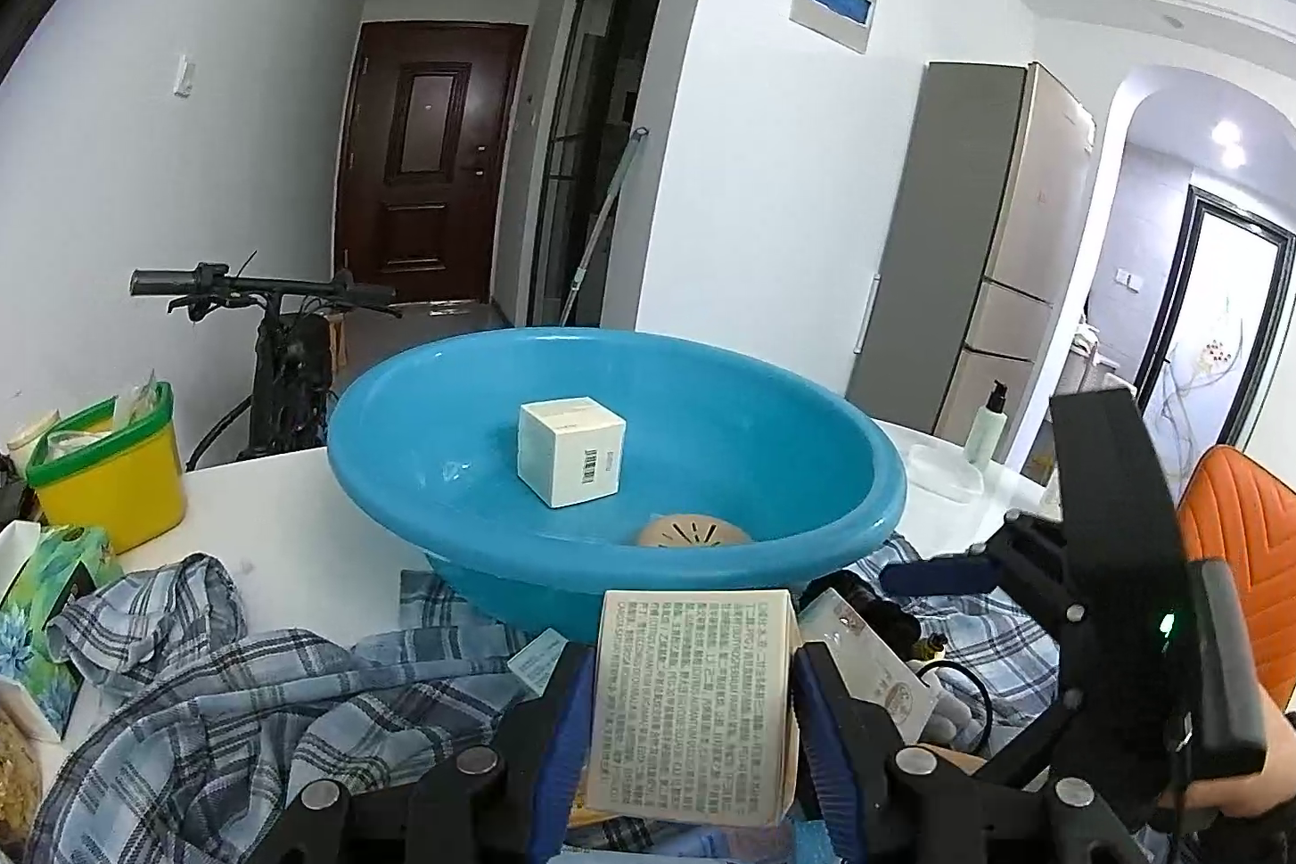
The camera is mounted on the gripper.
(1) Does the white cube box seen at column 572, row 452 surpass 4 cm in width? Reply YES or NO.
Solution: YES
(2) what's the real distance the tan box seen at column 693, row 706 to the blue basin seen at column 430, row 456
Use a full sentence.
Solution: The actual distance between the tan box seen at column 693, row 706 and the blue basin seen at column 430, row 456 is close to 31.2 cm.
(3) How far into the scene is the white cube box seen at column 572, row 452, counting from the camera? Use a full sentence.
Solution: The range from the camera to the white cube box seen at column 572, row 452 is 36.5 cm.
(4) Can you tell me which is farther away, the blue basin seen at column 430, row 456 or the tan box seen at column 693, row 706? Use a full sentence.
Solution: Comparing the blue basin seen at column 430, row 456 with the tan box seen at column 693, row 706, the object at greater depth is the blue basin.
